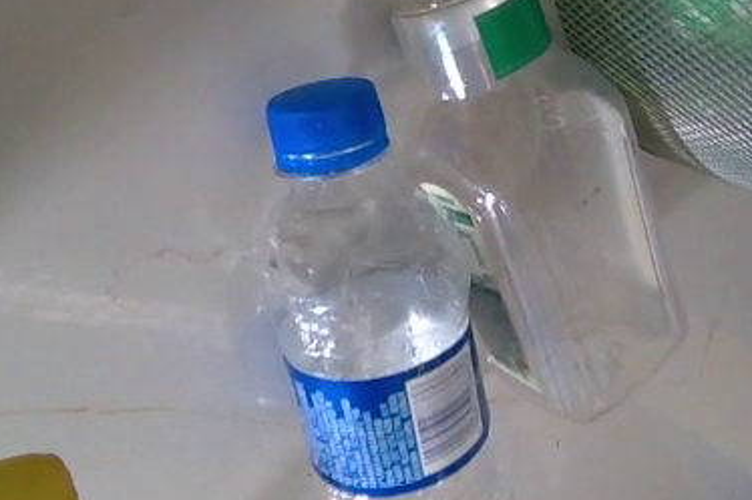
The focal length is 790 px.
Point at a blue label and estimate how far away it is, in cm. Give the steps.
Position in the image: (364, 430)
Opposite edges: (308, 436), (486, 400)
Size in the image = sqrt((486 - 308)^2 + (436 - 400)^2) = 182 px
Physical size: about 5.3 cm
Distance = focal length * physical size / size in the image = 790 * 5.3 / 182 = 23.0 cm
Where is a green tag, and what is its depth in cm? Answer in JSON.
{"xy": [513, 31], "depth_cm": 21.4}
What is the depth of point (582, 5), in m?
0.24
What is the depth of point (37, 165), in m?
0.20
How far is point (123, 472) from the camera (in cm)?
23.6
